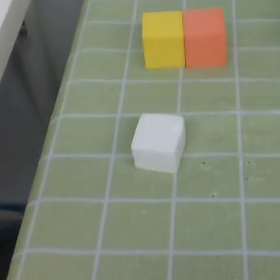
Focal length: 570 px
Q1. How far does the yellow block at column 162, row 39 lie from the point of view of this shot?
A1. about 49.1 centimetres

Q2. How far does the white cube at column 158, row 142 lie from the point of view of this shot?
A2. about 41.8 centimetres

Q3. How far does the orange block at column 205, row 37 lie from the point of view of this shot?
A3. about 49.0 centimetres

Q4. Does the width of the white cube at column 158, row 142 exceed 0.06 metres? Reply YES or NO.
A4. NO

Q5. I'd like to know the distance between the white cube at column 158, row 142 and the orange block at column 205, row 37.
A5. about 11.7 centimetres

